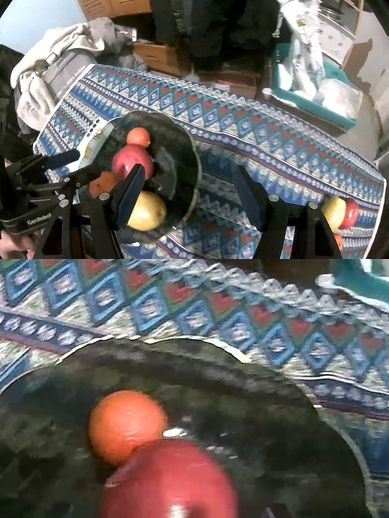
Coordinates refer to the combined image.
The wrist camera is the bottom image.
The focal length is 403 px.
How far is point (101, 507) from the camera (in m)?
0.194
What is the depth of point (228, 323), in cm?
31.5
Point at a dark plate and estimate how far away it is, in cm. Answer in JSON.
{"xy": [12, 462], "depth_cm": 24.2}
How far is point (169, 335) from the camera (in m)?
0.305
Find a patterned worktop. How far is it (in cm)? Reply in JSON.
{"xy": [235, 318], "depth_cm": 31.8}
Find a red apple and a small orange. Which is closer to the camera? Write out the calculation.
Red apple: at (169, 511), depth ≈ 18.0 cm
Small orange: at (127, 423), depth ≈ 22.7 cm
Comparison: 18.0 < 22.7
Answer: red apple
